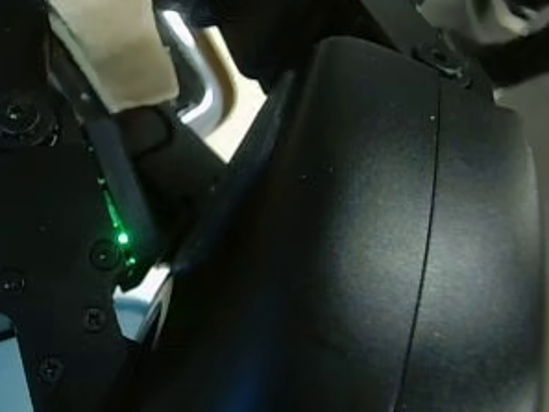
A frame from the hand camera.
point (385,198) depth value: 66 millimeters
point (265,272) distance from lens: 61 millimeters
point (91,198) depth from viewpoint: 74 millimeters
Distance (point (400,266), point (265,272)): 14 millimeters
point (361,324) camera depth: 59 millimeters
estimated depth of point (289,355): 57 millimeters
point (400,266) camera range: 63 millimeters
